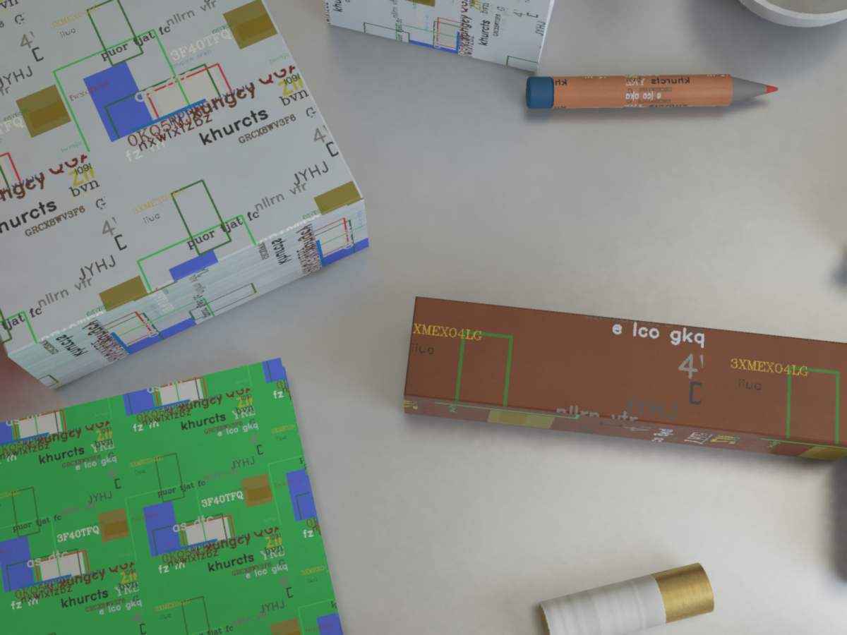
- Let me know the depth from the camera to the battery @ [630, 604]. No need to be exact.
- 49 centimeters
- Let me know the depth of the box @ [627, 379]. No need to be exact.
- 50 centimeters
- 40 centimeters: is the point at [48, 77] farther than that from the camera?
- yes
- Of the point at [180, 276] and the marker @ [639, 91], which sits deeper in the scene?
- the marker @ [639, 91]
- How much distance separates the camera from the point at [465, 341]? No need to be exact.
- 50 centimeters
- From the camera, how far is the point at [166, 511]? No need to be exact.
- 50 centimeters
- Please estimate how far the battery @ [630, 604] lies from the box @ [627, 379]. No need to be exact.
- 9 centimeters
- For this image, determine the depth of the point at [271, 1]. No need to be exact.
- 59 centimeters
